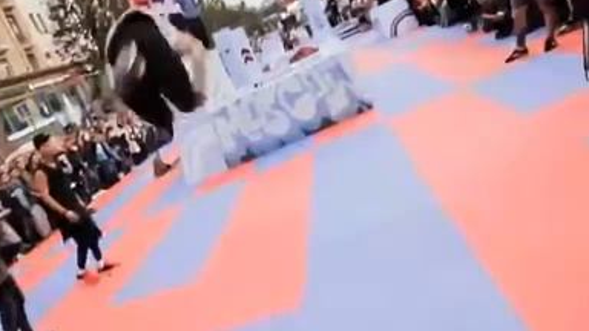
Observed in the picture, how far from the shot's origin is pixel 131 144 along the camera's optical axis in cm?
1869

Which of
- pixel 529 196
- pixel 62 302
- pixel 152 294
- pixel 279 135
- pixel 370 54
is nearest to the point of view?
pixel 529 196

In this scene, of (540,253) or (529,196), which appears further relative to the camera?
(529,196)

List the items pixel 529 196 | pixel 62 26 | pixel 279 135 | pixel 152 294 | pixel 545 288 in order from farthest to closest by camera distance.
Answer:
1. pixel 62 26
2. pixel 279 135
3. pixel 152 294
4. pixel 529 196
5. pixel 545 288

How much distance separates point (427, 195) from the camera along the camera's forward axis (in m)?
5.57

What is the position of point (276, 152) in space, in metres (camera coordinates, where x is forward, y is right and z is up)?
(10.10, -0.28, 0.20)

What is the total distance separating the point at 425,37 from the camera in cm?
1543

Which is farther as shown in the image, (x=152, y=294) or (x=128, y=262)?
(x=128, y=262)

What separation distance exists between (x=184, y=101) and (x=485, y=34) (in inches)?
391

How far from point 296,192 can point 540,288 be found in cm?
407

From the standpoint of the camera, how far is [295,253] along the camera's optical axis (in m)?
5.61

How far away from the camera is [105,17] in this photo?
101ft

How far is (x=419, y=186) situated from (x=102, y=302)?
3.46 m

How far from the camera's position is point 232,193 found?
885 cm

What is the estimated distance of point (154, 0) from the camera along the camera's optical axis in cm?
608

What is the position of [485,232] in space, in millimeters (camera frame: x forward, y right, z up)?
(4542, 1264, -447)

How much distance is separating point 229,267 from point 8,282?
2.07 metres

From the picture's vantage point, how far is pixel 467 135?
6619 millimetres

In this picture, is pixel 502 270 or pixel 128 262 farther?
pixel 128 262

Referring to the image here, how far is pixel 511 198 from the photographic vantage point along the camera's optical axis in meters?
4.87

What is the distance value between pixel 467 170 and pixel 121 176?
41.9 ft

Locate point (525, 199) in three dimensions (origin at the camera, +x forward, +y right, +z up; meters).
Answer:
(4.75, 1.59, -0.24)

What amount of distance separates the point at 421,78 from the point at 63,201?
5.88m
